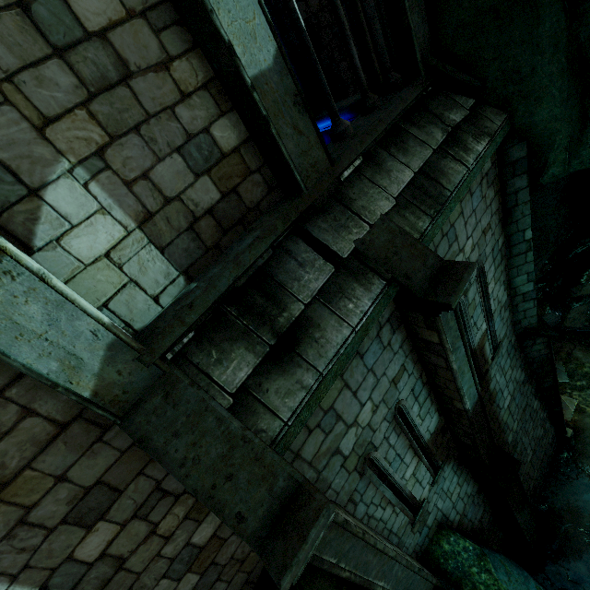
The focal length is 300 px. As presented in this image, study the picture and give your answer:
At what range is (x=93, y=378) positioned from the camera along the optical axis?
2.54 m

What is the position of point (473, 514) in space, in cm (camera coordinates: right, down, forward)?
(488, 602, 808)

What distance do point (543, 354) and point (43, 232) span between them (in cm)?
1217

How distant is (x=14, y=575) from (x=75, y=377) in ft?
6.98

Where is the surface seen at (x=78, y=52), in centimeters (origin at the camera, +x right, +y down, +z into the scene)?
(-179, -202, 245)

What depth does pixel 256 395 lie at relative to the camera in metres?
2.99

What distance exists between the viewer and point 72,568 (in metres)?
3.07

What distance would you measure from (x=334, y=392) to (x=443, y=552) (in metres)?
6.11

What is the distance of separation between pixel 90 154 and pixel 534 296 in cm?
969

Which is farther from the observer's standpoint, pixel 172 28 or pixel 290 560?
pixel 172 28

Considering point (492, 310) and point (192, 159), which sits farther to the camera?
point (492, 310)

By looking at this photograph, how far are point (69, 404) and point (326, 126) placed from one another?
22.8 feet

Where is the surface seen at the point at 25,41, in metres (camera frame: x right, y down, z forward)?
(-2.05, -1.94, 2.25)

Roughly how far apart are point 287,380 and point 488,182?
18.0ft

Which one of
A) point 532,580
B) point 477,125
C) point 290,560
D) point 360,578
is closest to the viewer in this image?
point 290,560

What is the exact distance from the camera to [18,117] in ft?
7.52

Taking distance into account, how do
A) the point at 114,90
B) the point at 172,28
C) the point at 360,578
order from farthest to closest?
the point at 360,578
the point at 172,28
the point at 114,90

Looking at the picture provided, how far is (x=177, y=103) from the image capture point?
2.98 m

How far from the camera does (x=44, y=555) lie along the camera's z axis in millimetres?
2895

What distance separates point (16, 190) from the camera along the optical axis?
2.35 meters

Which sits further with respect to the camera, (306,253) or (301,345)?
(306,253)

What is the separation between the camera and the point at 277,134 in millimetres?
3242

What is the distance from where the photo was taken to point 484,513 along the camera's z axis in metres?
8.50
